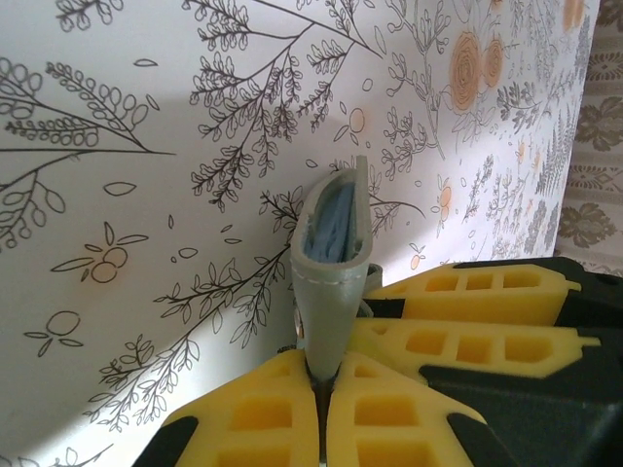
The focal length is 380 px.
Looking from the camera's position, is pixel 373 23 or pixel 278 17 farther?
pixel 373 23

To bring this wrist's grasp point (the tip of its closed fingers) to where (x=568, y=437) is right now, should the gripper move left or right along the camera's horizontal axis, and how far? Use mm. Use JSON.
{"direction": "right", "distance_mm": 48}

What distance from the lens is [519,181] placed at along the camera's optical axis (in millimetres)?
317

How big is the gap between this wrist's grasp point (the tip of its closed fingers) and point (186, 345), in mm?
38

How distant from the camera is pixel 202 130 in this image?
9.4cm

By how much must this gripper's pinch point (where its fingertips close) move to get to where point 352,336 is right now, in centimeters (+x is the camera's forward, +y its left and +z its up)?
(1.5, -0.9, 0.5)

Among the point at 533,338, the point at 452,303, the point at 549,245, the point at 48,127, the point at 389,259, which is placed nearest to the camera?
the point at 48,127

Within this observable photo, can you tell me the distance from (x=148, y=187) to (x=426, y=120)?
0.442 feet

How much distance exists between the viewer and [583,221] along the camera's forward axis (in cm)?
53.0

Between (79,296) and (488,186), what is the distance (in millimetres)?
252

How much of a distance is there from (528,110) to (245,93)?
27.4 centimetres

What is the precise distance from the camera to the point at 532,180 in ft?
1.146

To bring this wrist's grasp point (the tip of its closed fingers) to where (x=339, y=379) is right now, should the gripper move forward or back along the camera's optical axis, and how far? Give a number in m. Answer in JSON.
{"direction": "back", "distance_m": 0.017}

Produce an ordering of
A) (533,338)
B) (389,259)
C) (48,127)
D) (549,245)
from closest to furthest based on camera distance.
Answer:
1. (48,127)
2. (533,338)
3. (389,259)
4. (549,245)

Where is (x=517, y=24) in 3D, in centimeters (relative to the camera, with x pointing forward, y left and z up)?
(24.0, -13.0, 13.4)

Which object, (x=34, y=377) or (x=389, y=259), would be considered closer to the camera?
(x=34, y=377)

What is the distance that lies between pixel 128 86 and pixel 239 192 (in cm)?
3.8

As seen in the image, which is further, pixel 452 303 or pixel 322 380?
pixel 452 303

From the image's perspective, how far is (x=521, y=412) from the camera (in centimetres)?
7.7

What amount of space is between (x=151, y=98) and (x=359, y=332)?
0.081 metres

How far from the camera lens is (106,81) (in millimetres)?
76

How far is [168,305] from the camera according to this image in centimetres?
9.7

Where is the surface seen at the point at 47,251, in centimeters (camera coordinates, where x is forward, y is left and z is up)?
(7.4, 5.3, -0.3)

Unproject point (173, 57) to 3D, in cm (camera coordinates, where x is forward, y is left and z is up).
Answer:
(8.5, 3.2, 4.0)

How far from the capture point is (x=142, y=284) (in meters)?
0.090

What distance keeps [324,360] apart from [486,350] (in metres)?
0.043

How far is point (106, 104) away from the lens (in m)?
0.077
